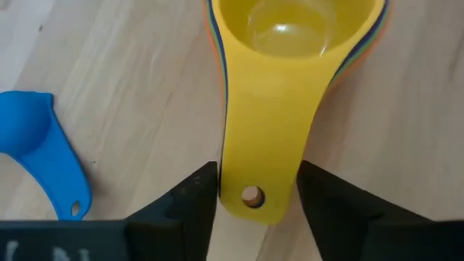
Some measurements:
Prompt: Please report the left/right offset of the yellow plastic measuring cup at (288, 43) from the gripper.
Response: Should be 1.7 centimeters right.

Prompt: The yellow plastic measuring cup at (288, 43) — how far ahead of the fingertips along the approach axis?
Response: Something like 2.8 centimeters.

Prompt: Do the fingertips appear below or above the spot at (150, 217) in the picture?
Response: In the picture, the fingertips are above the spot at (150, 217).

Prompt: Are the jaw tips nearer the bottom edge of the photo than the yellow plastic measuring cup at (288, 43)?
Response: Yes.

